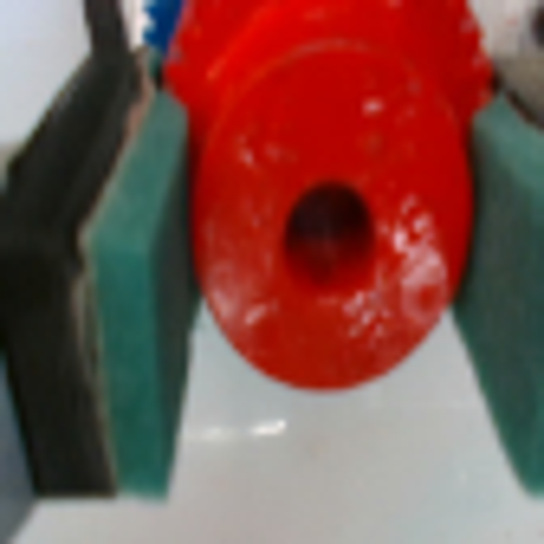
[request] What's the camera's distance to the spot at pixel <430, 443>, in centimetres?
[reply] around 38.8 centimetres
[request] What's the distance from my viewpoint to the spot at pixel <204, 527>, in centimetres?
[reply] around 41.1 centimetres
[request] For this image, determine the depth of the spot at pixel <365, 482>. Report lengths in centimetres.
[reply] around 39.9 centimetres
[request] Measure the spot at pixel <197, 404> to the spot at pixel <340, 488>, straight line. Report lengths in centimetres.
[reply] around 14.8 centimetres
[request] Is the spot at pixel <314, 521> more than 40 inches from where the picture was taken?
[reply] nope
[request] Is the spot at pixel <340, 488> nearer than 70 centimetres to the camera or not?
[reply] yep
